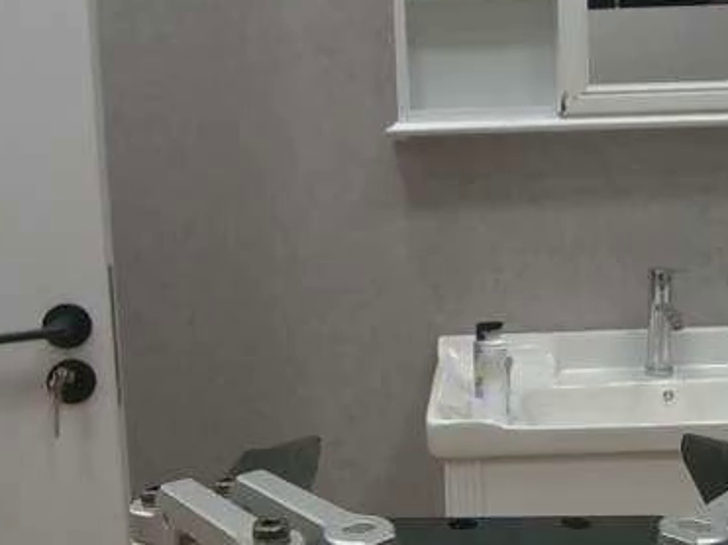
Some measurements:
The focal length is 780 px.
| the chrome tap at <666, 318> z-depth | 1.288 metres |
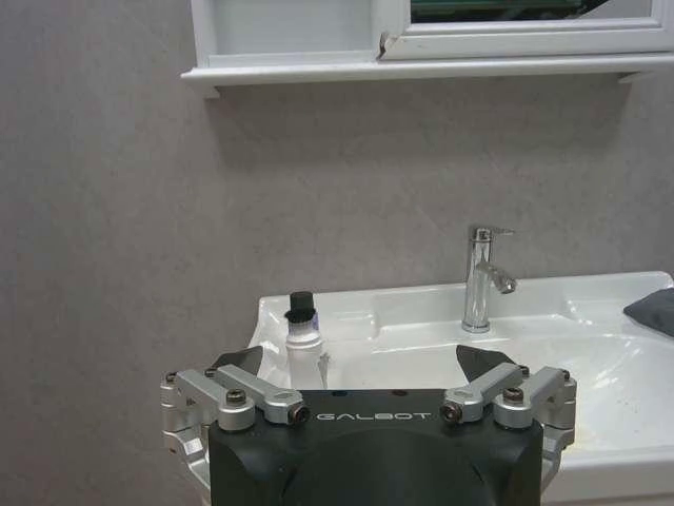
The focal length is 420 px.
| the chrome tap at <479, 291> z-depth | 0.727 metres |
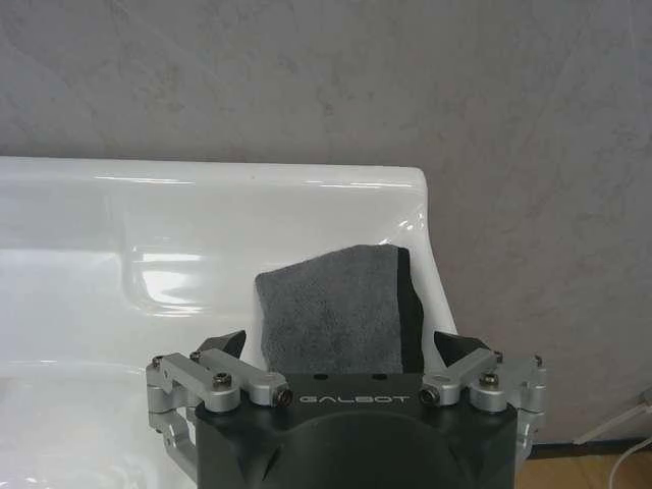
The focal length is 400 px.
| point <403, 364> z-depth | 0.192 metres |
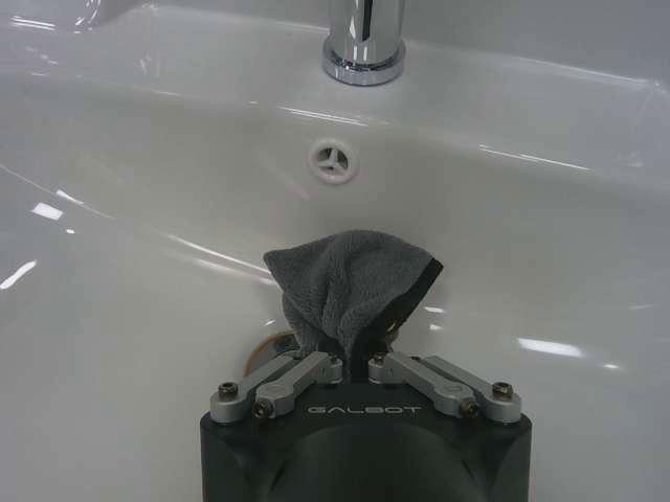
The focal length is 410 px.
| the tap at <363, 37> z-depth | 0.218 metres |
